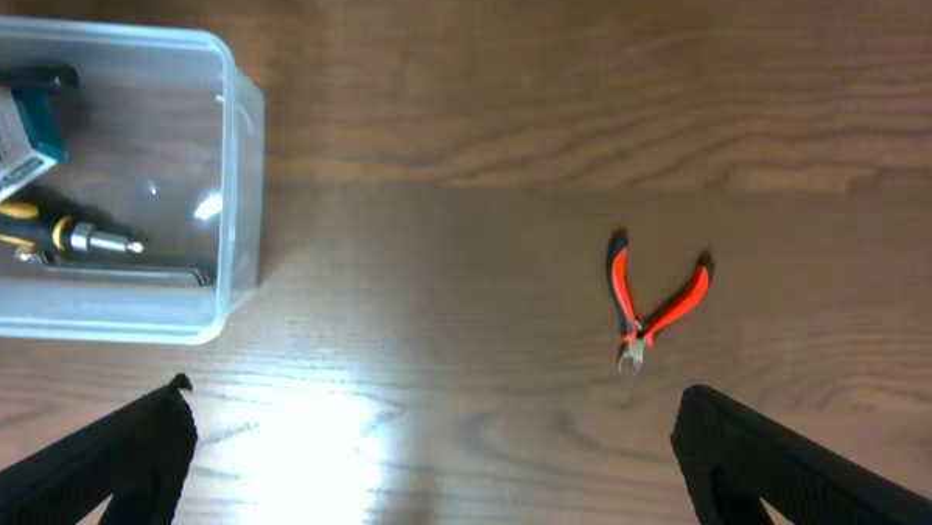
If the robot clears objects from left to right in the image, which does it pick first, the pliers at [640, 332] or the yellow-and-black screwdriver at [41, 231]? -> The yellow-and-black screwdriver.
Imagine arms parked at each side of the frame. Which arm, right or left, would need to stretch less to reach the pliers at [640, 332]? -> Right.
